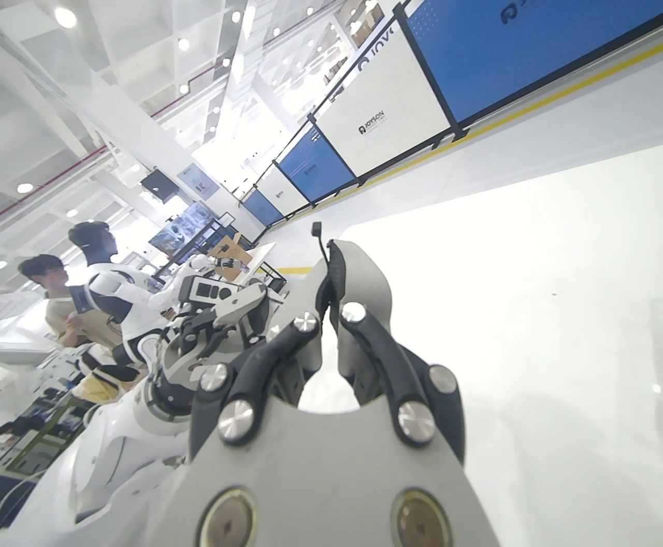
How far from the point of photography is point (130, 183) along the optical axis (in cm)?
499.6

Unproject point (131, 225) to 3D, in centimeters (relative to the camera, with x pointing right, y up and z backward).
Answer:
(-461.4, 83.8, -520.4)

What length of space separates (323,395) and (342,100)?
9.476 feet

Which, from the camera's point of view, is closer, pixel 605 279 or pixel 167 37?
pixel 605 279

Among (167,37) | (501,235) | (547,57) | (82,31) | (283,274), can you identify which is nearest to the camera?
(501,235)

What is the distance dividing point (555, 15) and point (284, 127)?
5.663 m

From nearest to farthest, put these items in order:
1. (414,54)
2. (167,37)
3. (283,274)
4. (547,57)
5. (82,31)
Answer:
(547,57), (414,54), (283,274), (82,31), (167,37)

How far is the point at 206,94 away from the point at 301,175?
12.984ft

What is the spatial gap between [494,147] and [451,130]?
2.224 ft

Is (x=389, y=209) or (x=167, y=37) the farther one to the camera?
(x=167, y=37)

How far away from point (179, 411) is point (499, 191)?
1.821ft

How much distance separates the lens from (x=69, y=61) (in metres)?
3.471

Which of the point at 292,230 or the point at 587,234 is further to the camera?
the point at 292,230

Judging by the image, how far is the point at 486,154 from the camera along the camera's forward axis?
5.633 feet

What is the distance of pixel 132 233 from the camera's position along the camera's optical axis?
5226 millimetres

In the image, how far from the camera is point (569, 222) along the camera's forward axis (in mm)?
287

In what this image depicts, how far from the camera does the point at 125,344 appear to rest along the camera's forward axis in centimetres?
140.5

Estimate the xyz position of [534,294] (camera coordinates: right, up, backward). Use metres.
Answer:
(0.222, -0.036, -0.261)

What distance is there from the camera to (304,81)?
5861 mm

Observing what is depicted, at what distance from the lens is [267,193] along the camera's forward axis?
462.7 cm

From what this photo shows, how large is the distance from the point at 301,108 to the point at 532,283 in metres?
7.074

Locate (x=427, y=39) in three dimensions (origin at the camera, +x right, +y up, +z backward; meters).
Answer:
(0.712, 1.737, -1.813)

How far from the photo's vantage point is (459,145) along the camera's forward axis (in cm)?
205.4
